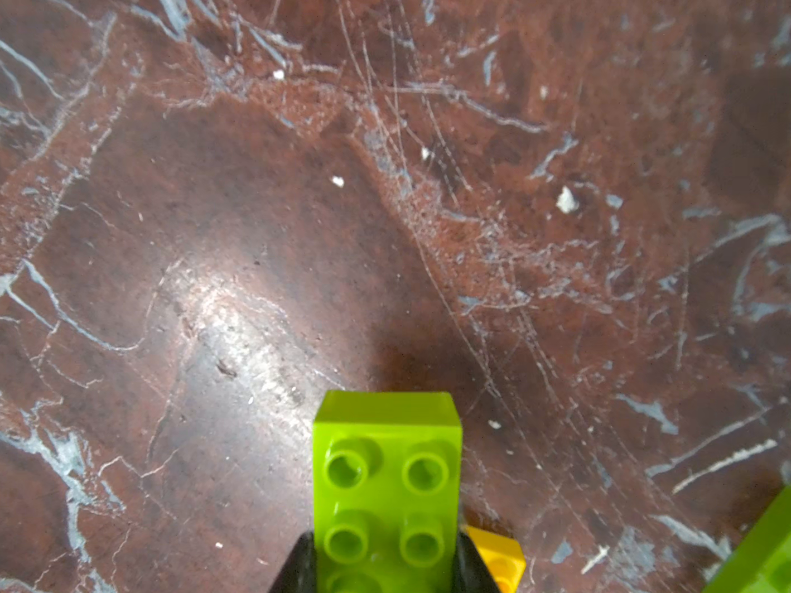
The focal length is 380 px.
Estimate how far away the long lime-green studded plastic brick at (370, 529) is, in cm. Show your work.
True span: about 3.0 cm
Endpoints: (314, 529), (456, 529)
Span in the image = 456 - 314 = 142 px
Distance from the camera = focal length * true span / span in the image = 380 * 3.0 / 142 = 8.0 cm
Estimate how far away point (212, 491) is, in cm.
13.4
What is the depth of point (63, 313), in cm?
12.4
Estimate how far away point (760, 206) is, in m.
0.10
